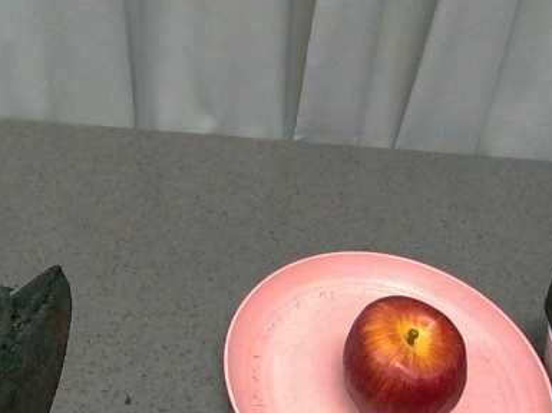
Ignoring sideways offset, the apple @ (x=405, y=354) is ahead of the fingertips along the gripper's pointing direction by 16.9 centimeters.
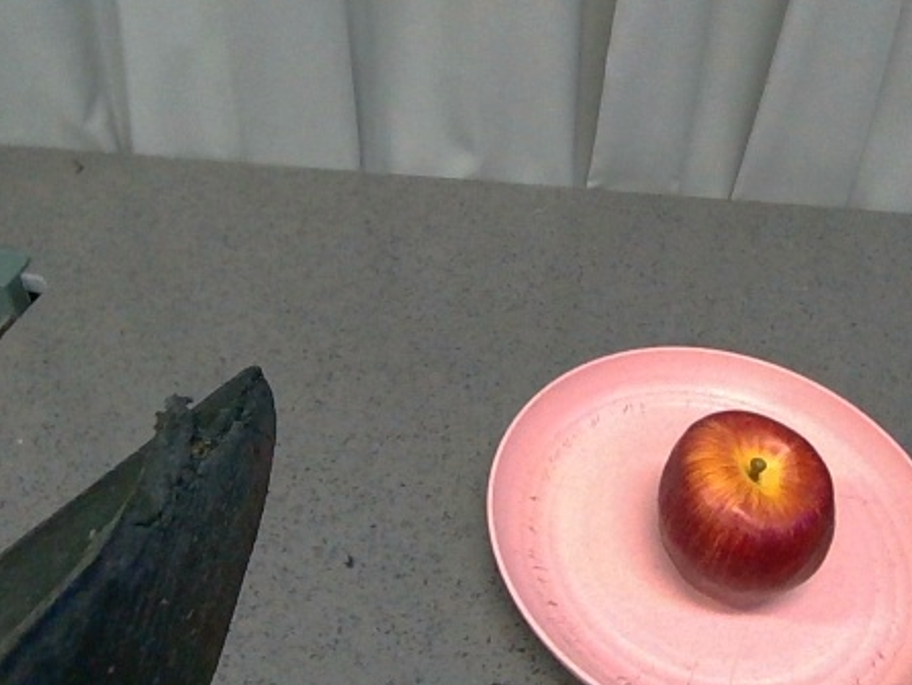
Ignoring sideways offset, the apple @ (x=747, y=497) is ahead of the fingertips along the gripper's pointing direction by 16.6 centimeters.
